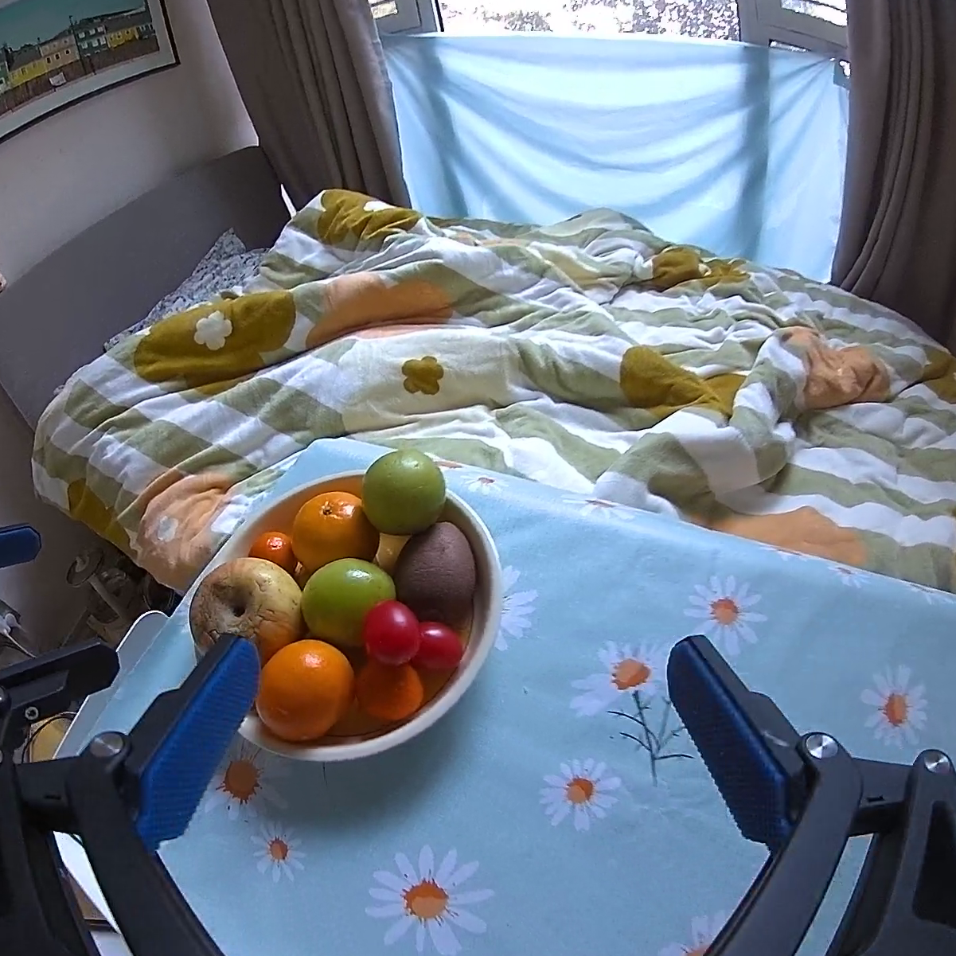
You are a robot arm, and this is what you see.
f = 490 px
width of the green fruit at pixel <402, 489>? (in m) Maybe 0.052 meters.
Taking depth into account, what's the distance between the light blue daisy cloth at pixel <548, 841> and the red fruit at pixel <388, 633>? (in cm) Somewhere around 14.0 centimeters.
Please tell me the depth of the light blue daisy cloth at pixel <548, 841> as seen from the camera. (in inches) About 8.1 inches from the camera.
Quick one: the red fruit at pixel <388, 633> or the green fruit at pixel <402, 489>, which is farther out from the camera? It's the green fruit.
